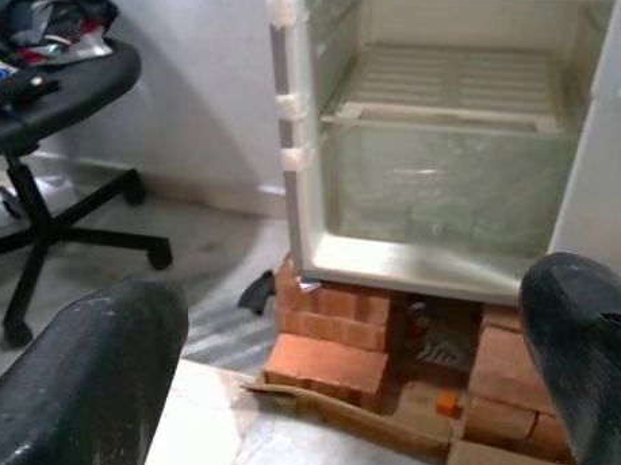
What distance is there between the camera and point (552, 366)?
8.7cm

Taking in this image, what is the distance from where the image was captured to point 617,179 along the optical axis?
1.853 feet

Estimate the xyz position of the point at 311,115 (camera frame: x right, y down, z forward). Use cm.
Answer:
(0.2, -16.7, 80.3)

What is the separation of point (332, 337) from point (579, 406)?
3.031 feet

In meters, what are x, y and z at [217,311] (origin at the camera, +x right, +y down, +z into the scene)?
(-0.199, 0.171, 1.179)

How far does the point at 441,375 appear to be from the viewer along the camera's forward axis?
983 millimetres

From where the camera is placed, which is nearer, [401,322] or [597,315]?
[597,315]

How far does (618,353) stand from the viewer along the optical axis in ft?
0.223

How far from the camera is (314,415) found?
3.090 ft

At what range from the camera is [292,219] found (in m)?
0.868

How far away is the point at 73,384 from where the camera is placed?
0.063 m

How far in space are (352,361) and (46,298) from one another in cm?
73.3

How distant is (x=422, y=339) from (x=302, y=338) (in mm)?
233

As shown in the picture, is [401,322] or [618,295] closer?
[618,295]

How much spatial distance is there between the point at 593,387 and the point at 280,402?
3.050 ft

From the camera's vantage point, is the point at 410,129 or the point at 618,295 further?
the point at 410,129

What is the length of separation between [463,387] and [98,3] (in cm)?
98.0

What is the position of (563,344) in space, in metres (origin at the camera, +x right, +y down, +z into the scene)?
(0.039, 0.017, 0.082)

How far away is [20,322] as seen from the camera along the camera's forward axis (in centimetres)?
112.2

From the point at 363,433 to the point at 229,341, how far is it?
0.345 m

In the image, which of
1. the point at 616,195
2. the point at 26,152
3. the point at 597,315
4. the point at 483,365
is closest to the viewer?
the point at 597,315

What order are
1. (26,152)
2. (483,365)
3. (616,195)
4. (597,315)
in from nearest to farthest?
(597,315), (616,195), (483,365), (26,152)

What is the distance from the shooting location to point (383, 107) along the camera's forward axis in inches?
32.07
